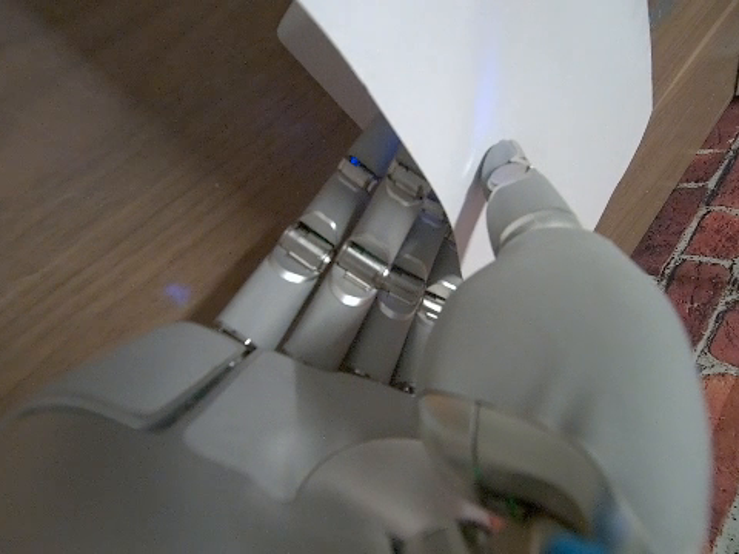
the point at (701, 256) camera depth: 0.415 meters.
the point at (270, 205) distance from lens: 0.180 meters.
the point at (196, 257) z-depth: 0.168 meters.
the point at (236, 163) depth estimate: 0.168 meters.
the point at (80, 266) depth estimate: 0.148 meters.
